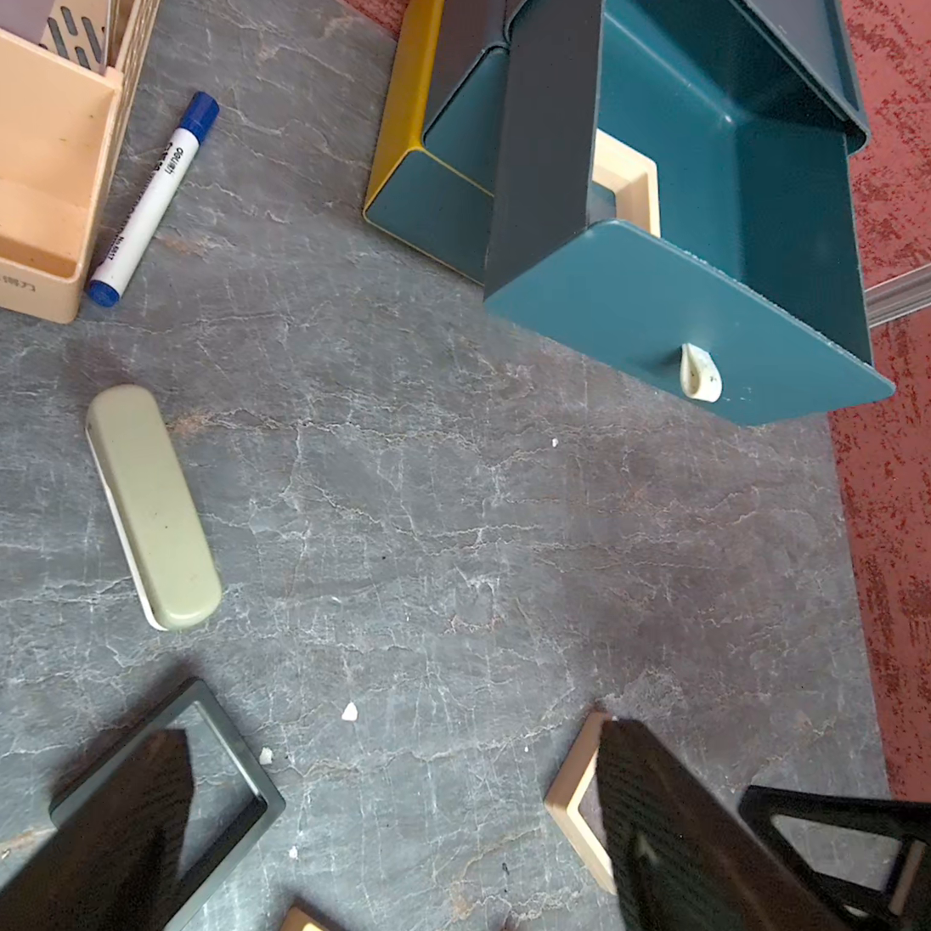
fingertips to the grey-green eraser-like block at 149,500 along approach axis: 15 centimetres
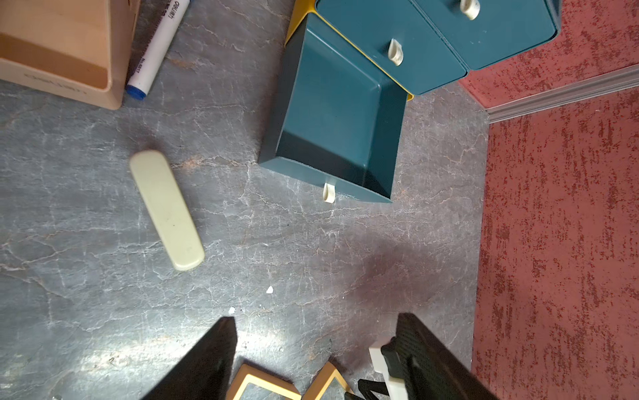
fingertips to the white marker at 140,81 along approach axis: 17 centimetres
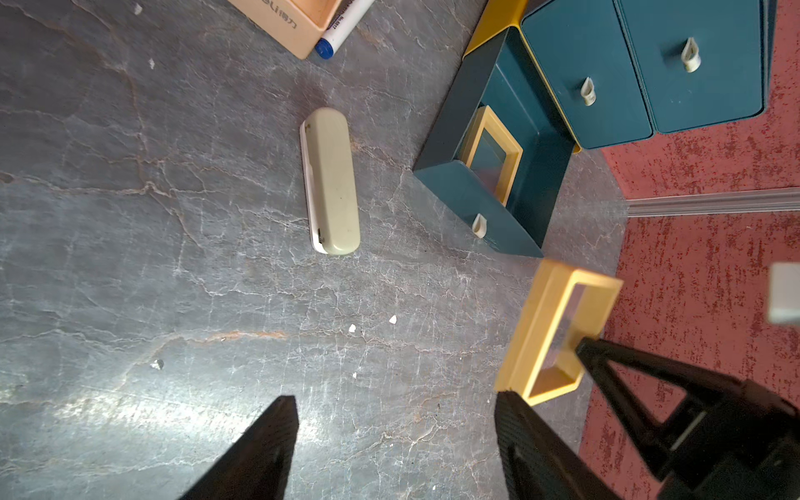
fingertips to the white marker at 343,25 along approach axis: 23 centimetres
